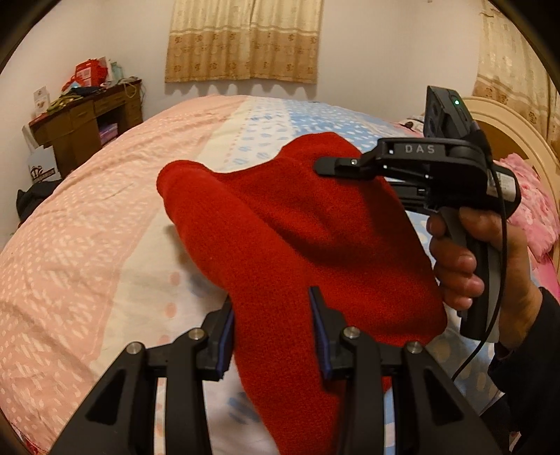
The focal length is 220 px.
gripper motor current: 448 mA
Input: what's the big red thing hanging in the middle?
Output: it's a piece of red fabric, maybe a garment.
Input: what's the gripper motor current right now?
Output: the gripper motor current is 448 mA.
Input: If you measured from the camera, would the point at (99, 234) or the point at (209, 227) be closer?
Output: Pretty sure it's the point at (209, 227).
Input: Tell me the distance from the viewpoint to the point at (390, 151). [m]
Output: The depth is 0.124 m.
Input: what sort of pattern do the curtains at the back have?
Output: a floral-looking print
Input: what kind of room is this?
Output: a bedroom
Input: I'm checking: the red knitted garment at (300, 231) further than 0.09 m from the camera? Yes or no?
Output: Yes.
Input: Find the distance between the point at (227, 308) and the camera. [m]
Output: The point at (227, 308) sits about 0.097 m away.
